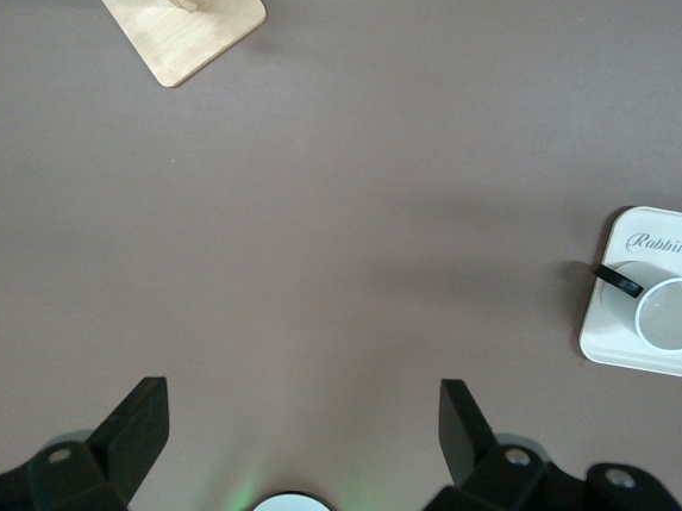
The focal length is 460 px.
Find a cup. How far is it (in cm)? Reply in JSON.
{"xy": [671, 315], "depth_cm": 58.7}
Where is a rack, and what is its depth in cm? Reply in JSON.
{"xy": [179, 17], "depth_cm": 56.2}
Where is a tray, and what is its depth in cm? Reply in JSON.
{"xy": [662, 238], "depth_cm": 60.2}
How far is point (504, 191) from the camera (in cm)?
59.9
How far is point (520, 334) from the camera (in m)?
0.64
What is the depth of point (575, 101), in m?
0.57
